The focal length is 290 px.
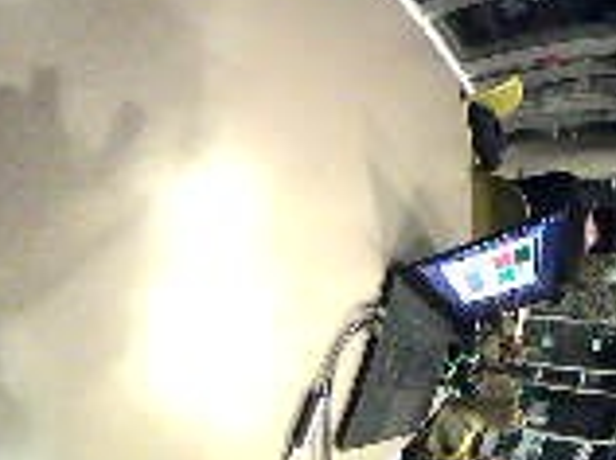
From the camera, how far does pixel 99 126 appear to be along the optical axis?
0.482 feet

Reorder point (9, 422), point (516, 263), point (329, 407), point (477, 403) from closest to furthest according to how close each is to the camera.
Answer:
point (9, 422) < point (329, 407) < point (516, 263) < point (477, 403)

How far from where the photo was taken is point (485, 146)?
168.9cm

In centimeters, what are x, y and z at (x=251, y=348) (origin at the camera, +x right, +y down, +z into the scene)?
(-4.5, 10.0, 23.3)

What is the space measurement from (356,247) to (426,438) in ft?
8.51

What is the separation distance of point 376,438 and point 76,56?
21.82 inches

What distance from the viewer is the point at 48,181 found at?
125 mm

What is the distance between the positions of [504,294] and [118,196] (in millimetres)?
598

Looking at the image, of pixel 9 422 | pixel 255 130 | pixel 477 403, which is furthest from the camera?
pixel 477 403

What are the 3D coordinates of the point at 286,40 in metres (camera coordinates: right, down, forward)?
(-0.015, -0.196, 0.276)

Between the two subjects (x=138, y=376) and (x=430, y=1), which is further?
(x=430, y=1)

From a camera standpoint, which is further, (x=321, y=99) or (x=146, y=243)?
(x=321, y=99)

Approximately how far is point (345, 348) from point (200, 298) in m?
0.20

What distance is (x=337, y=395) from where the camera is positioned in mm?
327

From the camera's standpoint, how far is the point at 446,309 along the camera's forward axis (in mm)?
548

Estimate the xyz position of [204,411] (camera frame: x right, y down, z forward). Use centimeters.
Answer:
(-7.6, 14.4, 19.6)

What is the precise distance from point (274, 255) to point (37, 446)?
0.764 feet

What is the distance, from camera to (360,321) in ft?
1.15

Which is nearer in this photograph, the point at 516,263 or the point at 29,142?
the point at 29,142

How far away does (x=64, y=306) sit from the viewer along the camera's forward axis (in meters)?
0.13

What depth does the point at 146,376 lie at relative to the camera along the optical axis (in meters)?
0.16

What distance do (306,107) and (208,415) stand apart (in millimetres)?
299

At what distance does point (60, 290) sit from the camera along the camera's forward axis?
12.8 cm
